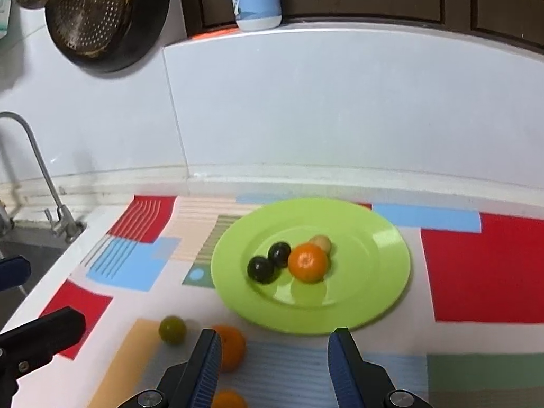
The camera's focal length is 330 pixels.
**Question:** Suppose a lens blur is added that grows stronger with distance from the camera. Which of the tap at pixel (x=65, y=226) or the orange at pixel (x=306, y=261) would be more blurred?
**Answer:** the tap

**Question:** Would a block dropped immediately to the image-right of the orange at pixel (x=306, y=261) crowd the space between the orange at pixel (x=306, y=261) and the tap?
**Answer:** no

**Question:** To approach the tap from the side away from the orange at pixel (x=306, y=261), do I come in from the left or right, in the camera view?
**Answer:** left

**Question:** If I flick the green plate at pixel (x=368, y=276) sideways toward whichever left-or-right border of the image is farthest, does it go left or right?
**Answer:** left

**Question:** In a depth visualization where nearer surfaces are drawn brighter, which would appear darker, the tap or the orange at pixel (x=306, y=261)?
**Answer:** the tap

